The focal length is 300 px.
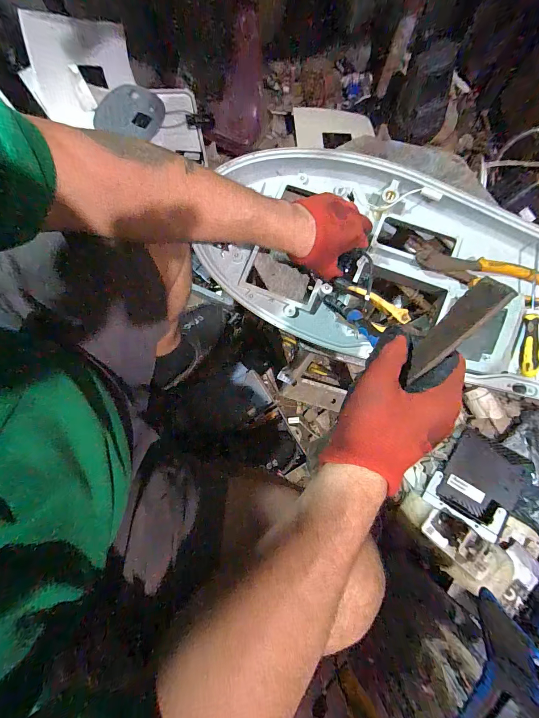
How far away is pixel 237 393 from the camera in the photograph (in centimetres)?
77.3

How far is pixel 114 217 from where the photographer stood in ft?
0.938

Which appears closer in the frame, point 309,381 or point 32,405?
point 32,405

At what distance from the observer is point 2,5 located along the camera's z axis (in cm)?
54.2

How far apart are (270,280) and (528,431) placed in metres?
0.735

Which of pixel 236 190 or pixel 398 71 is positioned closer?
pixel 236 190

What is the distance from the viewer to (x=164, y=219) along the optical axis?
30.4 cm

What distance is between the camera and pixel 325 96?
1034 millimetres

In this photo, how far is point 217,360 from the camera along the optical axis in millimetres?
795

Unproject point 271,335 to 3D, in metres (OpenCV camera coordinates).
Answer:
(0.004, -0.063, 0.825)

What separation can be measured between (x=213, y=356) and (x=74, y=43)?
76.1 cm

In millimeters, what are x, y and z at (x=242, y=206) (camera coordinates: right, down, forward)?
(-30, -166, 331)

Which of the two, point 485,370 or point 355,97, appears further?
point 355,97

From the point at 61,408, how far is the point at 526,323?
56.0 cm

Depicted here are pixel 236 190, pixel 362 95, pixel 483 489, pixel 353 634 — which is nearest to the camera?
pixel 353 634

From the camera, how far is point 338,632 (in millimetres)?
260

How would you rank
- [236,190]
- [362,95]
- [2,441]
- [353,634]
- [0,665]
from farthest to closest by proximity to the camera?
[362,95]
[236,190]
[353,634]
[2,441]
[0,665]

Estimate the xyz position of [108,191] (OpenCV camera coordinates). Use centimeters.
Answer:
(-14.2, -14.8, 26.8)

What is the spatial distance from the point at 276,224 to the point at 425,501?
27.66 inches

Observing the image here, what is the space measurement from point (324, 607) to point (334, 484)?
0.274 feet

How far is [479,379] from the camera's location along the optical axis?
39.6 cm

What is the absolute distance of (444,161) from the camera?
525mm

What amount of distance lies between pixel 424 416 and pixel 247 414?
566 mm
